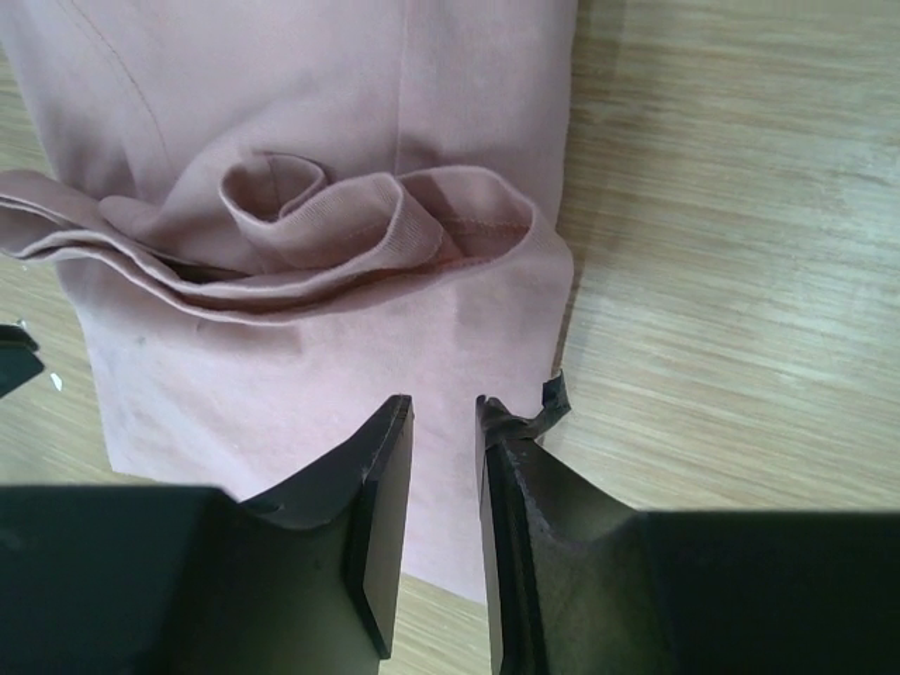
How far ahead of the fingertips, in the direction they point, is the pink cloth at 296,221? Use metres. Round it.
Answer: approx. 0.04 m
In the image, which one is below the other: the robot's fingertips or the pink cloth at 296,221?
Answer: the robot's fingertips
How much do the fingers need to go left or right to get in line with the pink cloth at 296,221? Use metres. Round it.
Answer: 0.04 m left
